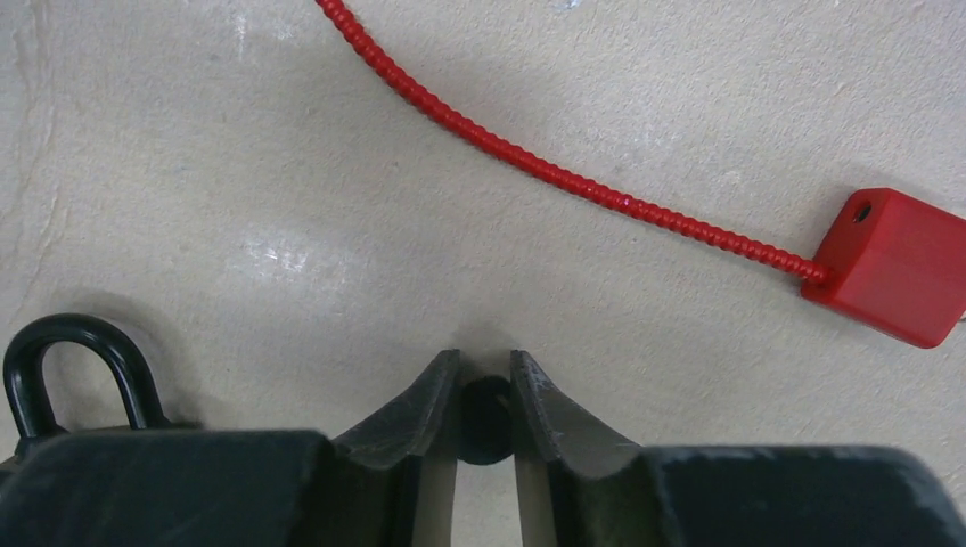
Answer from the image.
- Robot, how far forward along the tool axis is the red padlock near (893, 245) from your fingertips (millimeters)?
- For the fingertips to be even with the red padlock near (893, 245), the arm must advance 8 mm.
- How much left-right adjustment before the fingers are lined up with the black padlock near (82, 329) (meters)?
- The lateral shift required before the jaws line up with the black padlock near (82, 329) is 0.11 m to the left.
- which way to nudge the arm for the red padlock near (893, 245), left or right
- Relative to the gripper, the red padlock near (893, 245) is on the right.
